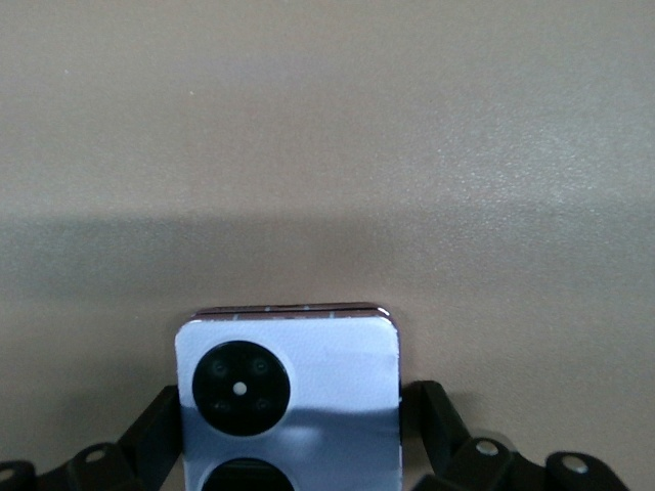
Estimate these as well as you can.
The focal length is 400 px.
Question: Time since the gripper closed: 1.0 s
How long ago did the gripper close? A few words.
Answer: 1.0 s ago

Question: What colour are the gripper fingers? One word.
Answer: Black

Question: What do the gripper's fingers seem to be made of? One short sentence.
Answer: They seem to be made of black plastic.

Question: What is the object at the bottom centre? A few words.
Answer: A phone with round cameras

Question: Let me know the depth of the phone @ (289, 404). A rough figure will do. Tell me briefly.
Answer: Seen from the camera, the phone @ (289, 404) lies at a depth of 131 millimetres.

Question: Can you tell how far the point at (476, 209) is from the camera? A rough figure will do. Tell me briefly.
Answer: The distance between the lens and the point at (476, 209) is 139 millimetres.

